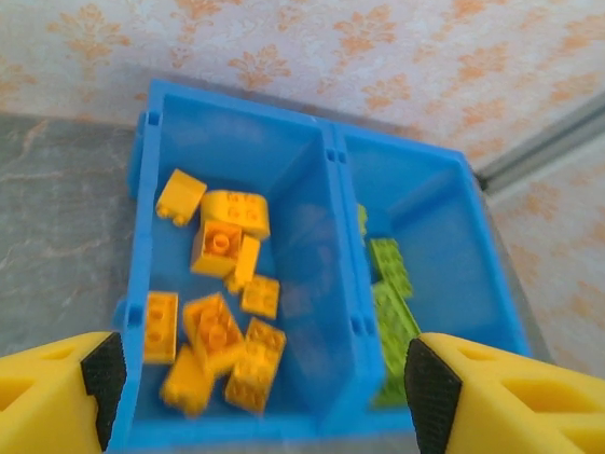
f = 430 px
Q: A tray lid slides in from the camera's right side. Which is hidden last: the lime green brick seen at x=388, y=262 or the orange lego seen at x=161, y=308?
A: the orange lego
Q: To move the view from the orange lego seen at x=161, y=308 over to the lime green brick seen at x=388, y=262, should the frame pan left or right?
A: right
